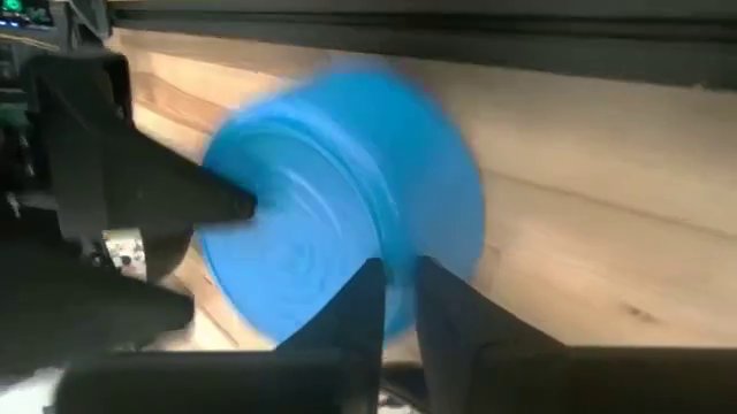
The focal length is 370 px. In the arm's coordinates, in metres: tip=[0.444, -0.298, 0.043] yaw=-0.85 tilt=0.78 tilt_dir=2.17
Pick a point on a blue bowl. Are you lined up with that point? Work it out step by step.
Blue bowl: pixel (347, 154)
Spot straight below the gripper: (457, 246)
Gap right in the picture ≈ -0.013 m
Gap up in the picture ≈ 0.034 m
Picture right, in the arm's axes = (cos(yaw), sin(yaw)) = (cos(-0.85), sin(-0.85)) = (0.660, -0.751)
Picture up, in the arm's axes = (-sin(yaw), cos(yaw)) = (0.751, 0.660)
Move = gap right × picture right + gap up × picture up = -0.013 × (0.660, -0.751) + 0.034 × (0.751, 0.660) = (0.017, 0.032) m
New position = tip + move = (0.444, -0.298) + (0.017, 0.032) = (0.461, -0.266) m
Distance to move = √(0.017² + 0.032²) = 0.036 m
Lined up (within 0.02 m)? 0.036 ≥ 0.02, so no
